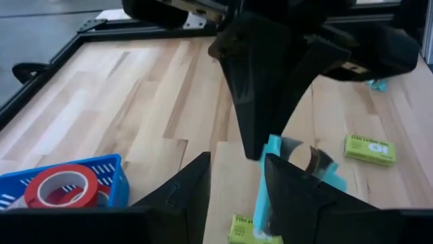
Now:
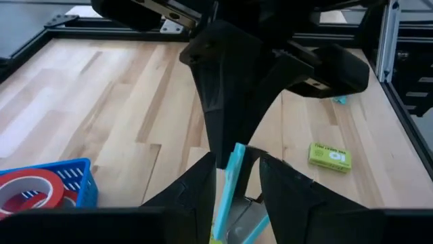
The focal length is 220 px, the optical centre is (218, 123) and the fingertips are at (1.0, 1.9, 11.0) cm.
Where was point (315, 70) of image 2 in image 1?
[352, 54]
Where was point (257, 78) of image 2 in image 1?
[289, 68]
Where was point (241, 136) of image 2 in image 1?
[273, 128]
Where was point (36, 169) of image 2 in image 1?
[73, 164]
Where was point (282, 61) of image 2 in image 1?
[314, 48]
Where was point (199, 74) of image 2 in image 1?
[229, 66]
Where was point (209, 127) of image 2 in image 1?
[240, 120]
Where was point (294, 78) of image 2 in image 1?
[328, 65]
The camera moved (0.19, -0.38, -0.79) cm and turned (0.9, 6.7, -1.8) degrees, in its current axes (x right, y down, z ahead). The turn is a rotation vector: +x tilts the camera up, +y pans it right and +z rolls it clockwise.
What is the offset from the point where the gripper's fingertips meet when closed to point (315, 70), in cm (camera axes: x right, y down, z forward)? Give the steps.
Match in image 1: (352, 54)
Lens distortion: small
Corrected for the turn = (352, 54) rotated by (-0.9, -6.7, 1.8) degrees = (320, 65)
Disparity in x = 320 - 315 = 5 px, too small to triangulate
Depth ≈ 15.6 cm
Right of the camera = (x - centre x) · depth / focal length = (315 - 218) · 15.6 / 220 = 6.9 cm
Down from the camera = (y - centre y) · depth / focal length = (70 - 123) · 15.6 / 220 = -3.8 cm
Offset = (right, down, depth) - fingertips = (6.9, -3.8, 15.6) - (1.0, 1.9, 11.0) = (5.9, -5.7, 4.6) cm
If I closed now, would that point be between the fingertips? no
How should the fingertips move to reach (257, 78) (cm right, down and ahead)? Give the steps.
Match in image 1: (289, 68)
Lens distortion: small
Corrected for the turn = (289, 68) rotated by (-0.9, -6.7, 1.8) degrees = (263, 75)
Disparity in x = 263 - 257 = 6 px, too small to triangulate
Depth ≈ 12.7 cm
Right of the camera = (x - centre x) · depth / focal length = (257 - 218) · 12.7 / 220 = 2.3 cm
Down from the camera = (y - centre y) · depth / focal length = (78 - 123) · 12.7 / 220 = -2.6 cm
Offset = (right, down, depth) - fingertips = (2.3, -2.6, 12.7) - (1.0, 1.9, 11.0) = (1.3, -4.5, 1.7) cm
If I closed now, would that point be between the fingertips? no
